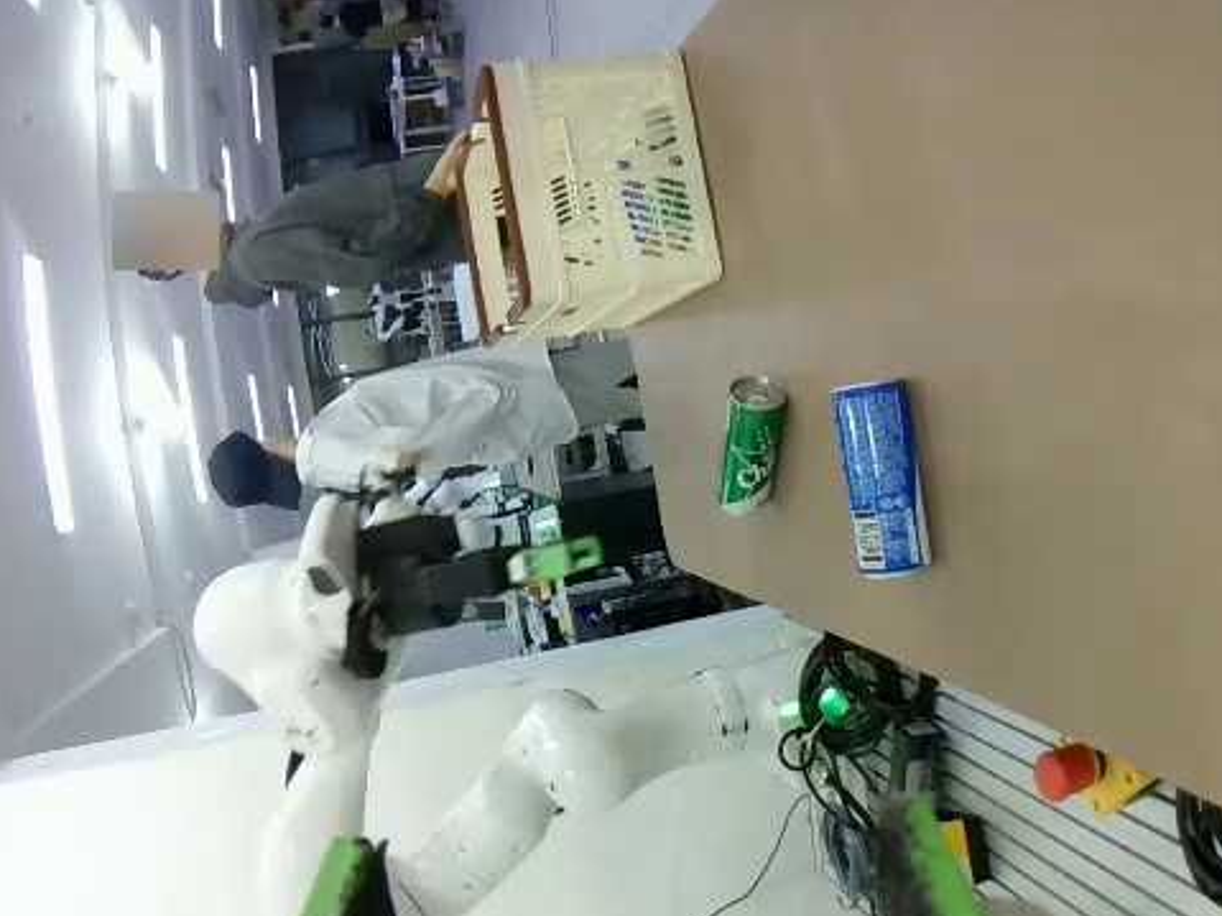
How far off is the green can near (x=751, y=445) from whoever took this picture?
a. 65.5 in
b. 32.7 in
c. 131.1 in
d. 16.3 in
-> b.
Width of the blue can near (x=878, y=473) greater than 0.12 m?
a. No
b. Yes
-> a.
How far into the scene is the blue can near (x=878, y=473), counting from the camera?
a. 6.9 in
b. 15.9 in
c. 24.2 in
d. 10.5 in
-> c.
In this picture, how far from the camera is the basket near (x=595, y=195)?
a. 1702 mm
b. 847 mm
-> b.
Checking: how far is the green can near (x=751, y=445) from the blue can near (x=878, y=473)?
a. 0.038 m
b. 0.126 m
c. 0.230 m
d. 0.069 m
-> c.
